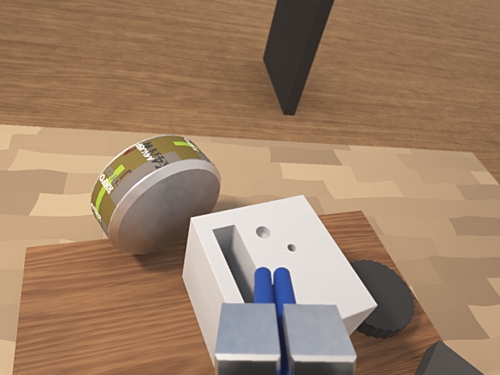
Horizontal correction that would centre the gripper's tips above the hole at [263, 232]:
56 millimetres
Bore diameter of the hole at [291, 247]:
5 millimetres
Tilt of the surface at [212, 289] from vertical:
0 deg
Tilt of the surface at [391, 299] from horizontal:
0 deg
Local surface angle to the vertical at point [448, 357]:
90 deg
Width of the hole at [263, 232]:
9 millimetres
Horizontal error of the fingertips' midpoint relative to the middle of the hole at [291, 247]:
52 millimetres
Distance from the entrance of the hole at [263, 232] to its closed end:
6 millimetres
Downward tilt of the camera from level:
44 deg
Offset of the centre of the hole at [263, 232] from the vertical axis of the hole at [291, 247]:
19 millimetres
